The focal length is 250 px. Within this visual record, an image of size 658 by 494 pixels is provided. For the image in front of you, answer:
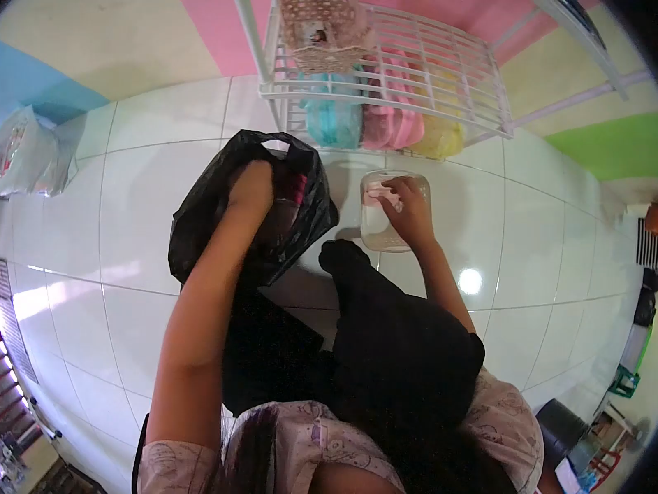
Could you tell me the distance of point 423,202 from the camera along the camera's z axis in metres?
0.424

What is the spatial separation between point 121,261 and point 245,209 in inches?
20.94

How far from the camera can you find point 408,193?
42.4 centimetres

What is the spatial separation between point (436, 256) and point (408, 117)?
0.255 m

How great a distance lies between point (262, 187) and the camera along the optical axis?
357 millimetres

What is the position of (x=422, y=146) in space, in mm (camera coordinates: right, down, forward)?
(216, -228, 516)

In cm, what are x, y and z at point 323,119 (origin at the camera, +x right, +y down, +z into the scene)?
(-0.6, -22.9, 41.5)

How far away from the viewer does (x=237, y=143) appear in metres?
0.300

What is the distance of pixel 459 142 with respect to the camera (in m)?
0.446

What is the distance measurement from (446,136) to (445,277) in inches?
10.74

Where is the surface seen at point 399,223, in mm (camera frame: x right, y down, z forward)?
(127, -42, 443)

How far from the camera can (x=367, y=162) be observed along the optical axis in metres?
0.579

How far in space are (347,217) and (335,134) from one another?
201 millimetres

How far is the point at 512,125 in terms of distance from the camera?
308mm

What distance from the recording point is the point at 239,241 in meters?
0.314

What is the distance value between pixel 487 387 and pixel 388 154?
52.9 centimetres

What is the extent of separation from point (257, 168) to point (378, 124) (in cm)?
27.7

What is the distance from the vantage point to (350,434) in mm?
149
